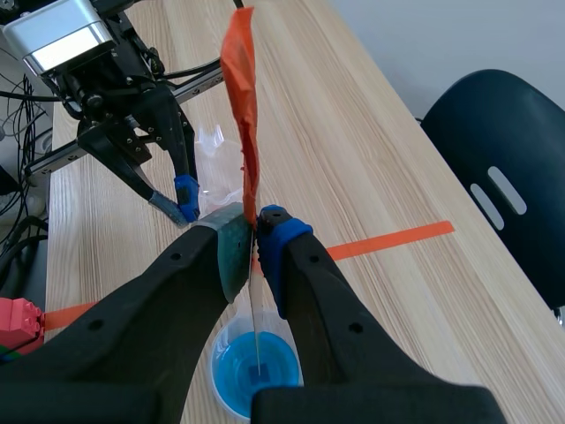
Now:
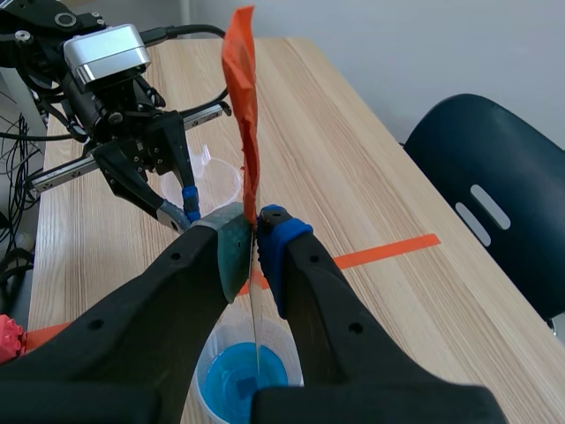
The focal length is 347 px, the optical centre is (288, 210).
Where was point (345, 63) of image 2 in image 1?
[363, 26]
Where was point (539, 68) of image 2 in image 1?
out of view
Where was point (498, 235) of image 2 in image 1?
[512, 219]
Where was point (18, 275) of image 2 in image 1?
[31, 245]
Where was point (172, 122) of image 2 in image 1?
moved
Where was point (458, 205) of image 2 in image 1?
[473, 186]
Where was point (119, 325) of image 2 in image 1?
on the gripper
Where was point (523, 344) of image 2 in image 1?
[530, 336]
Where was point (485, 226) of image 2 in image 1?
[499, 209]
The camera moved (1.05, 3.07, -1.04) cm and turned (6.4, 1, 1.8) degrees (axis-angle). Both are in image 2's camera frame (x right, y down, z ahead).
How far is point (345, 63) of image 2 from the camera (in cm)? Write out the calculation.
In image 1: (363, 26)
Lens distortion: small
With the camera's turn undone = (363, 26) rotated by (-6.4, -1, -1.8) degrees = (348, 72)
Disparity in y = 72 - 63 = 9 px, too small to triangulate
Depth by eye: about 113.9 cm
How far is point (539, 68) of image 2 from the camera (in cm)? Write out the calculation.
In image 1: out of view, so can't triangulate
Depth by eye: about 87.6 cm
